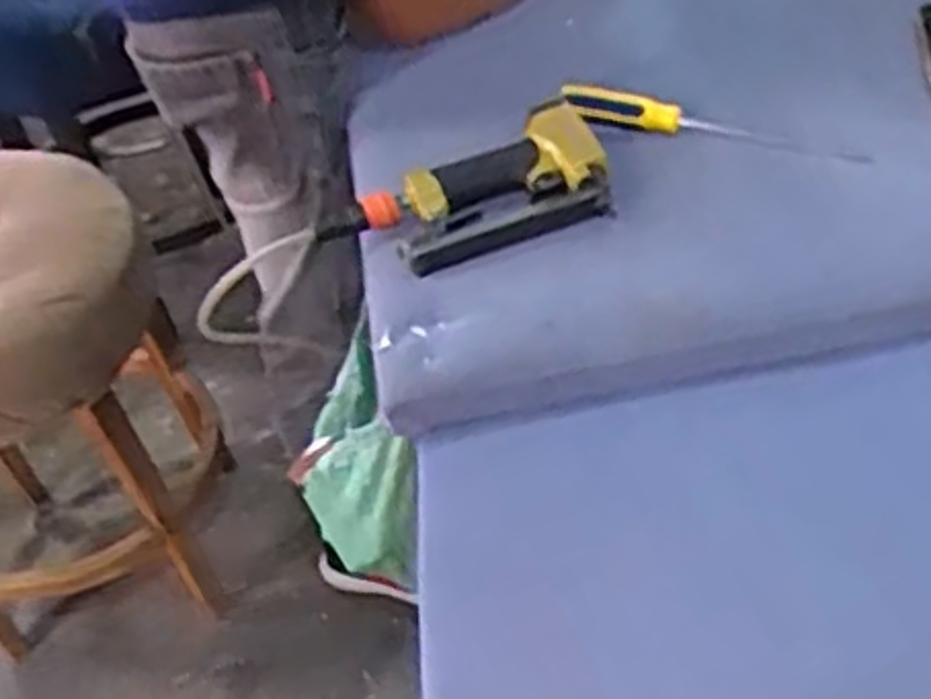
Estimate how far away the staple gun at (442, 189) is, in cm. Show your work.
Edges: (311, 239), (571, 107)
Actual span ~ 25.1 cm
Apparent span = sqrt((571 - 311)**2 + (239 - 107)**2) = 292 px
Focal length ~ 1150 px
Distance from the camera = focal length * actual span / apparent span = 1150 * 25.1 / 292 = 98.9 cm
